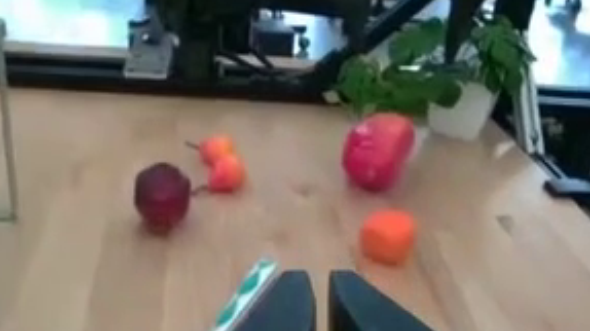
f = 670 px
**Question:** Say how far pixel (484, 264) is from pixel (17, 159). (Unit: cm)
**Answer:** About 41.2 centimeters apart.

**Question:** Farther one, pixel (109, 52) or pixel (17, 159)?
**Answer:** I'd go with pixel (109, 52).

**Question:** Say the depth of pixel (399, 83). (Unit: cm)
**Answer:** 72.0 centimeters.

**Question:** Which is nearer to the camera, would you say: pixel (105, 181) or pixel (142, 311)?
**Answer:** Closer: pixel (142, 311)

